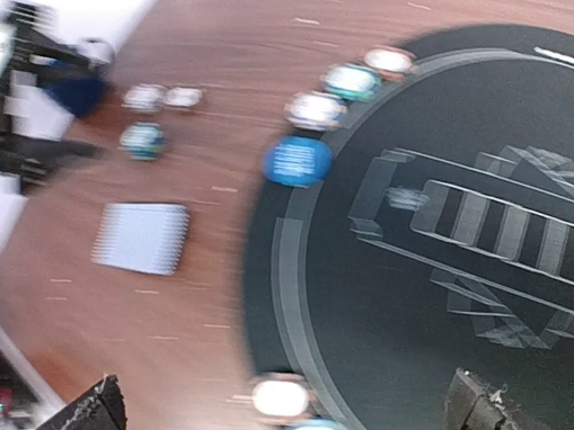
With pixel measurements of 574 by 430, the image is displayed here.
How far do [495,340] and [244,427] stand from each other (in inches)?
7.91

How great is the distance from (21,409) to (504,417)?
1.583 feet

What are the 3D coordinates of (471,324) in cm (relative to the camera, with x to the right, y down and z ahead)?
(13.2, 7.9, 24.5)

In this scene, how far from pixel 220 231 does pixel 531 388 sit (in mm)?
292

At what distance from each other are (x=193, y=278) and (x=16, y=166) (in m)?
0.18

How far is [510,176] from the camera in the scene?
0.28 metres

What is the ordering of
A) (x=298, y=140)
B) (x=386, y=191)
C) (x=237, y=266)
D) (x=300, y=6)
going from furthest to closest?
(x=300, y=6) → (x=298, y=140) → (x=237, y=266) → (x=386, y=191)

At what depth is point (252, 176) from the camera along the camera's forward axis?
0.36 metres

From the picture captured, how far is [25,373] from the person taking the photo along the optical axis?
1.193 ft

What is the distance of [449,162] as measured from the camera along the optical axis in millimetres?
299

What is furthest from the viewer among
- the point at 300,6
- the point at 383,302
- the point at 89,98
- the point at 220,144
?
the point at 89,98

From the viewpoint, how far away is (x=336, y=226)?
0.31 meters

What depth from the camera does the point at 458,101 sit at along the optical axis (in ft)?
1.04

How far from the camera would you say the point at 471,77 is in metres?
0.32

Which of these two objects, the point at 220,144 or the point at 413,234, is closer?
the point at 413,234

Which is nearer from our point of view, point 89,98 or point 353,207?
point 353,207

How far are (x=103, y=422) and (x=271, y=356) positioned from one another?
0.713 feet

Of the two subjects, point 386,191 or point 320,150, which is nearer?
point 386,191

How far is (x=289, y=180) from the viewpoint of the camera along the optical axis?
343 mm

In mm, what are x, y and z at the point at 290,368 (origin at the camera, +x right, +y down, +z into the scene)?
(3, 118, 278)

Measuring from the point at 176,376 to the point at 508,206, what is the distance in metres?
0.31

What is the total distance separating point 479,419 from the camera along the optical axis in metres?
0.08

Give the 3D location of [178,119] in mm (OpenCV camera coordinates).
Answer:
(-129, -113, 436)
